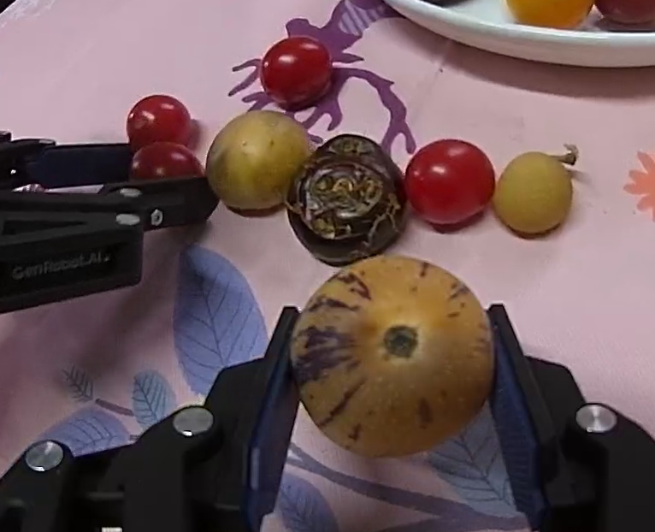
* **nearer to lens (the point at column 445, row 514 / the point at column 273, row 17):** the point at column 445, row 514
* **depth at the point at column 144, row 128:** 0.214 m
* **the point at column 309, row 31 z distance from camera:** 0.257 m
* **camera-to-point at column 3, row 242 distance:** 0.110 m
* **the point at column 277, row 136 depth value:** 0.185 m
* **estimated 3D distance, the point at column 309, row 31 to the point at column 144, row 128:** 0.105 m
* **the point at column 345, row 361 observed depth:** 0.096 m
